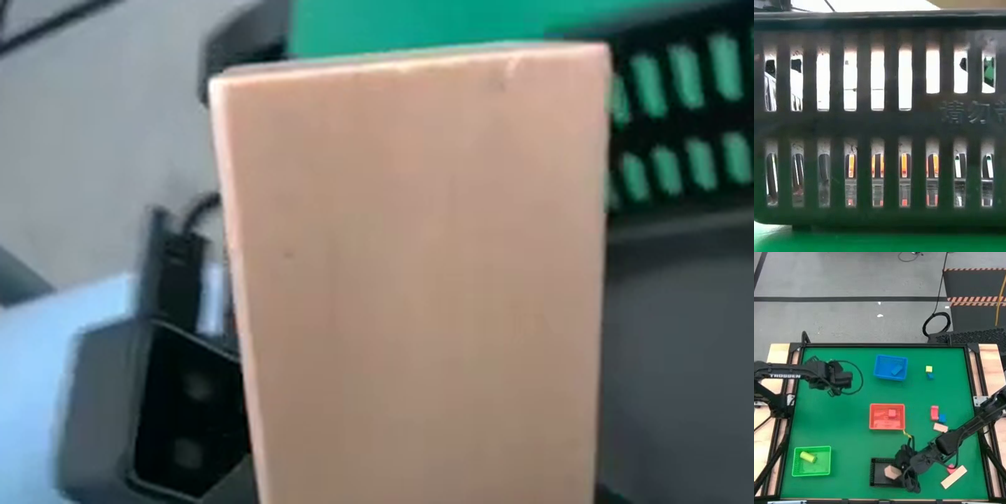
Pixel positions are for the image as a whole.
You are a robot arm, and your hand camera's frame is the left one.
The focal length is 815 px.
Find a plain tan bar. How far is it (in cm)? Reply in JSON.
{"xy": [417, 344], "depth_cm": 6.7}
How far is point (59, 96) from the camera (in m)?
1.963
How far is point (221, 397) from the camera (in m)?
0.224
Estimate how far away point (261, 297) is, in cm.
6.6
